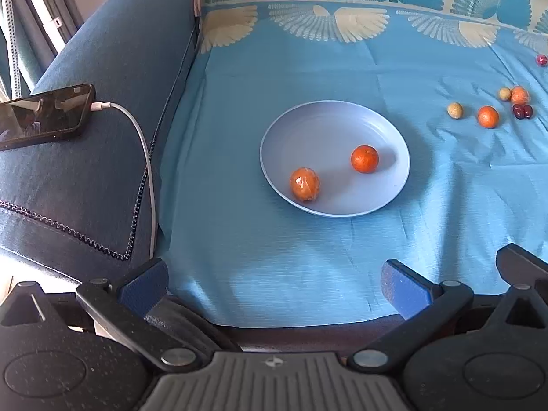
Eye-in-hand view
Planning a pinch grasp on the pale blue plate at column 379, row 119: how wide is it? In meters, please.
about 0.198 meters
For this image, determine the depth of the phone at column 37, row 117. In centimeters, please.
about 28.8 centimeters
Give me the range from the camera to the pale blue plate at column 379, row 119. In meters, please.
about 0.448 meters
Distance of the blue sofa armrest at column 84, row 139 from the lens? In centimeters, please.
about 29.7 centimeters
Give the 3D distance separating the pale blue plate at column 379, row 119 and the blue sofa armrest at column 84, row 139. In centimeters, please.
about 38.1 centimeters
